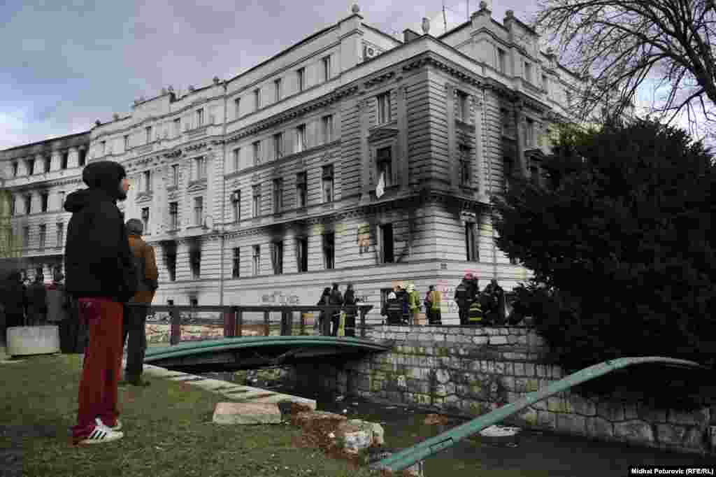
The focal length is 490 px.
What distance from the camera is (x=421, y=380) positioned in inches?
610

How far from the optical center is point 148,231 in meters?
39.9

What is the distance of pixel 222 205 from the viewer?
118 feet

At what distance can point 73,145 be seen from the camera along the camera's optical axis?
48.6 m

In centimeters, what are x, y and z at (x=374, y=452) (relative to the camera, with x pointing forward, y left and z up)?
(439, -15, -191)

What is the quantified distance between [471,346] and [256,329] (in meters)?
6.29

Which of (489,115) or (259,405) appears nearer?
(259,405)

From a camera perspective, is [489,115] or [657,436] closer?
[657,436]

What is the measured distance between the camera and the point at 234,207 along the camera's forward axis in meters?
35.7

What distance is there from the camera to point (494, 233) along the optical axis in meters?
28.2

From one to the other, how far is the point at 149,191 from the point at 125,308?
1492 inches

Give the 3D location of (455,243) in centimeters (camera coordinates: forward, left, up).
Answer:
(2502, -498, -23)

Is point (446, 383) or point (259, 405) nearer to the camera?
point (259, 405)

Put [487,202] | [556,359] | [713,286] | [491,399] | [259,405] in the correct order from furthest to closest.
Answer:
[487,202], [491,399], [556,359], [713,286], [259,405]

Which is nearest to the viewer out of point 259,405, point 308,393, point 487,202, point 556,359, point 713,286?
point 259,405

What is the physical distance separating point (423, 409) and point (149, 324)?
838 centimetres

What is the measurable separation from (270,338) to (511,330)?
664cm

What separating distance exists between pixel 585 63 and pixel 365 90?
13856 mm

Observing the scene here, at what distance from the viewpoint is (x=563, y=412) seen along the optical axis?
457 inches

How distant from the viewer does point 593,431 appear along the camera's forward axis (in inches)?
431

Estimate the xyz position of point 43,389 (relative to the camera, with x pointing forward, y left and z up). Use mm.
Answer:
(6113, 3933, -1890)

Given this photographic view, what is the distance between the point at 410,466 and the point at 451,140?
23403 mm

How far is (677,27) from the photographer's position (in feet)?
47.0
